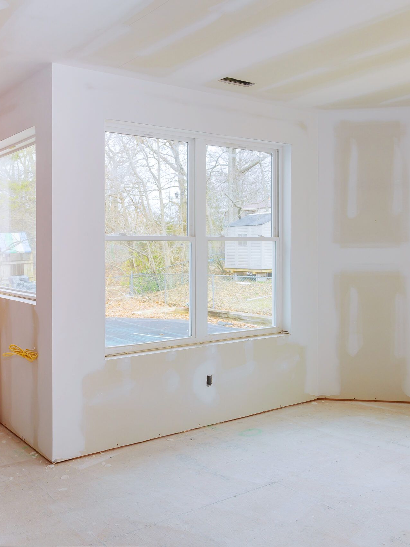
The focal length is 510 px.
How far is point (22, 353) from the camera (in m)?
3.604
